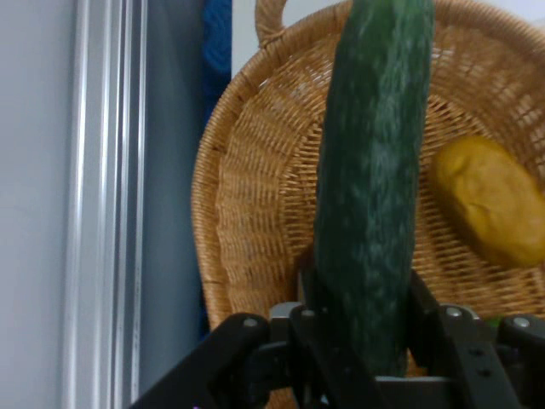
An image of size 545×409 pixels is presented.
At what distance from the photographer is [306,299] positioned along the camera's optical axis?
0.493 ft

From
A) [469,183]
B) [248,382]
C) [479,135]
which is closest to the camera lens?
[248,382]

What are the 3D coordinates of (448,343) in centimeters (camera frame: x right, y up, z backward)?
(4.0, -3.2, -11.7)

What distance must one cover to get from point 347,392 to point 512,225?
0.843ft

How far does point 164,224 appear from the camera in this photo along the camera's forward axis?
0.664 metres

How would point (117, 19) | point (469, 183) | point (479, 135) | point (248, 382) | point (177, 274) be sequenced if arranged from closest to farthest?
1. point (248, 382)
2. point (469, 183)
3. point (479, 135)
4. point (117, 19)
5. point (177, 274)

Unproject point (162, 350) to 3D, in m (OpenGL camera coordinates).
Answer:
(-0.139, -0.184, -0.650)

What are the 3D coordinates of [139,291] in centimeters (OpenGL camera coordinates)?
(-15.2, -10.0, -58.8)

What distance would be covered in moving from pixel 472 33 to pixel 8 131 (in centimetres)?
41.5

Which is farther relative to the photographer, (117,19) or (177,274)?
(177,274)

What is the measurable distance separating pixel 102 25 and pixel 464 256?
1.486 feet

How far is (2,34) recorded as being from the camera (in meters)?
0.495

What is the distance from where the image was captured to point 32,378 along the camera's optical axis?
51.1cm

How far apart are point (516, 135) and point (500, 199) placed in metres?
0.069

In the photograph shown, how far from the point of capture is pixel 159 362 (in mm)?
648

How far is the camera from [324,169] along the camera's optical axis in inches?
6.07

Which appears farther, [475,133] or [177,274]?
[177,274]

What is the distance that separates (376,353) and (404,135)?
0.208 ft

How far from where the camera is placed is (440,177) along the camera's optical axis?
0.336m

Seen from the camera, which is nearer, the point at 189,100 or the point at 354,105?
the point at 354,105

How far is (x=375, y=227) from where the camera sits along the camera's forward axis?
0.478 feet

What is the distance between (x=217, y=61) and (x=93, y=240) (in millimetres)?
315

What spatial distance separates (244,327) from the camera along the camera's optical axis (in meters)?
0.131
